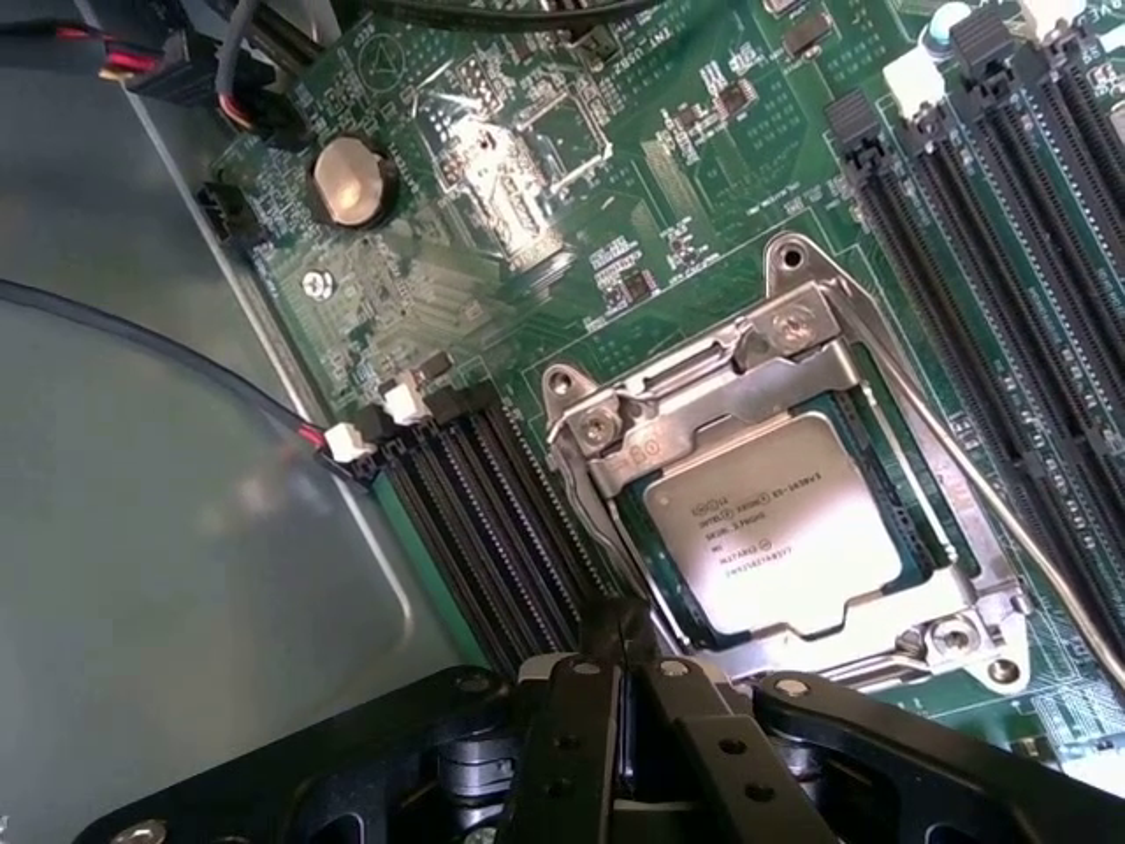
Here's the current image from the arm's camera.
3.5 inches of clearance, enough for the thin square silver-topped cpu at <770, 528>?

Yes.

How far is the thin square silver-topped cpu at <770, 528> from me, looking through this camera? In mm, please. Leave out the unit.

142

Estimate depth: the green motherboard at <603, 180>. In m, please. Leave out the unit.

0.147

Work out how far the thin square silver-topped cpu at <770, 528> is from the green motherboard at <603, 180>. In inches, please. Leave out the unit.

3.2

